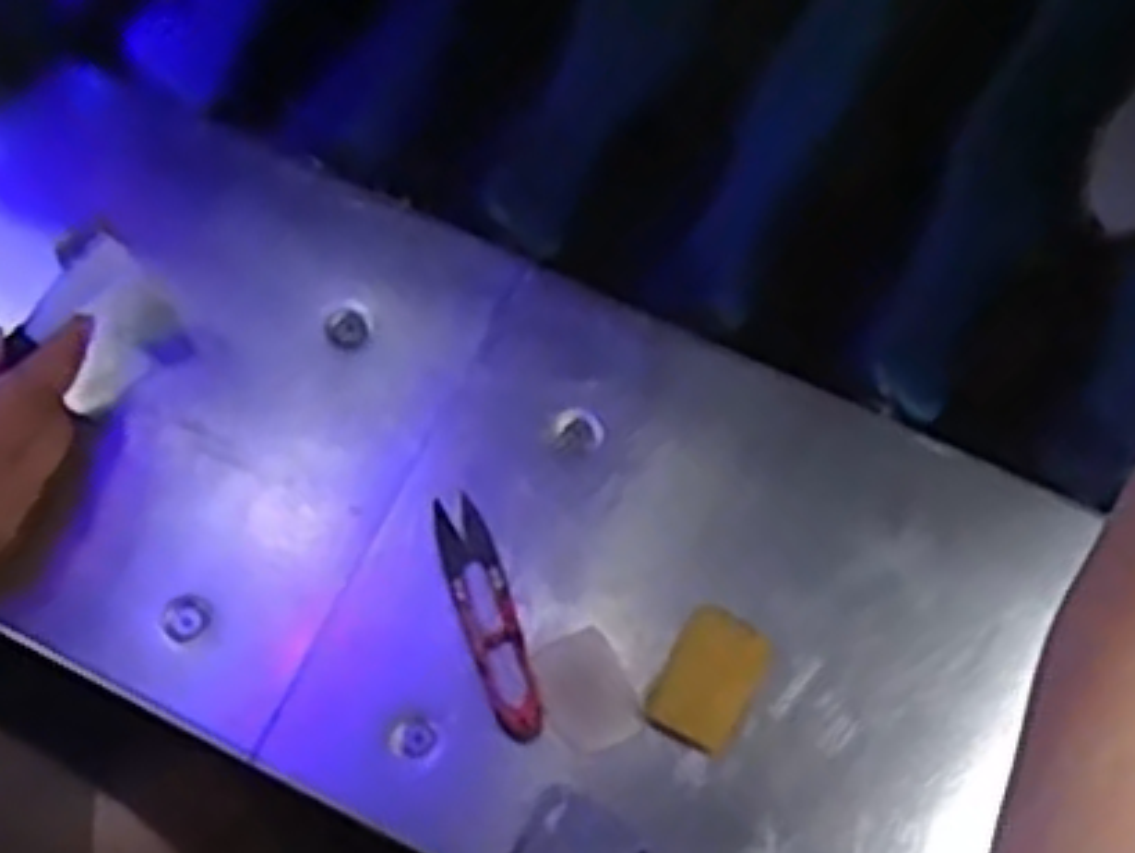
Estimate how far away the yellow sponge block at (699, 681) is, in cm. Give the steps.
Edge pixels: (743, 620), (678, 741)
Real span ≈ 5.3 cm
Span in pixels = sqrt((743 - 678)^2 + (741 - 620)^2) = 137 px
Focal length ≈ 1540 px
Distance = focal length * real span / span in pixels = 1540 * 5.3 / 137 = 59.6 cm
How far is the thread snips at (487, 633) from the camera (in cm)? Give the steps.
Edge pixels: (438, 498), (520, 744)
Real span ≈ 10.2 cm
Span in pixels = sqrt((520 - 438)^2 + (744 - 498)^2) = 259 px
Distance = focal length * real span / span in pixels = 1540 * 10.2 / 259 = 60.6 cm
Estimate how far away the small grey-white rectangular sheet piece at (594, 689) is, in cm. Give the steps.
Edge pixels: (563, 636), (607, 748)
Real span ≈ 4.7 cm
Span in pixels = sqrt((607 - 563)^2 + (748 - 636)^2) = 120 px
Distance = focal length * real span / span in pixels = 1540 * 4.7 / 120 = 60.3 cm
